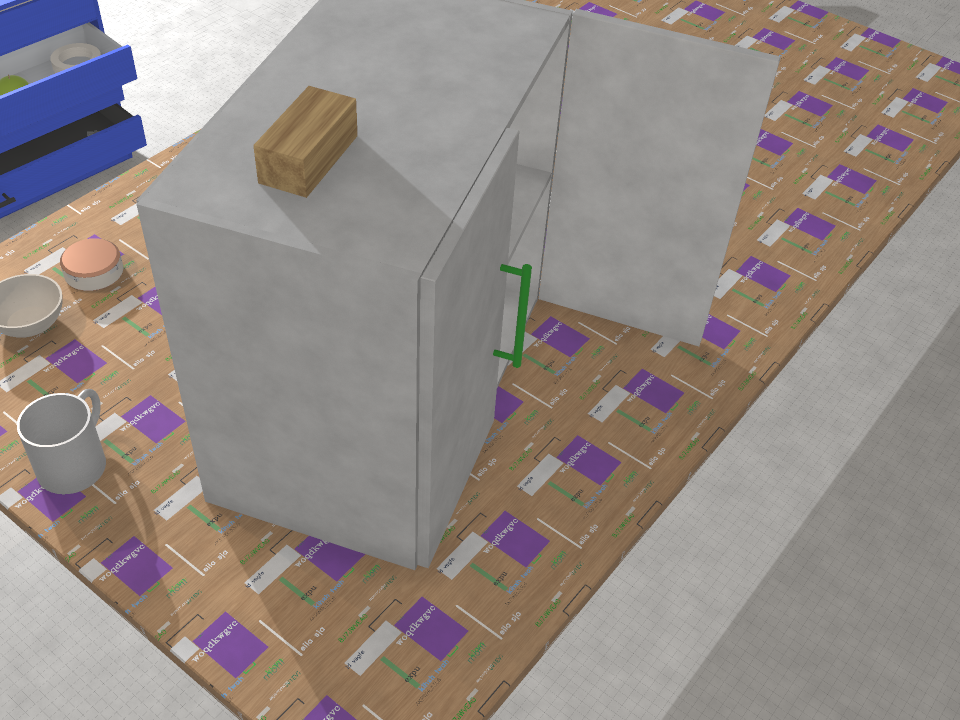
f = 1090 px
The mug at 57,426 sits 4.5 ft from the camera.
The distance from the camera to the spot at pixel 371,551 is 4.3 ft.
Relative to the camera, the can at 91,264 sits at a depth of 5.2 ft.
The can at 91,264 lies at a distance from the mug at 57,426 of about 1.0 ft.
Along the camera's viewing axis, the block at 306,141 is 3.3 ft out.
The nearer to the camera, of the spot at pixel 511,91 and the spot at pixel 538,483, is the spot at pixel 511,91.
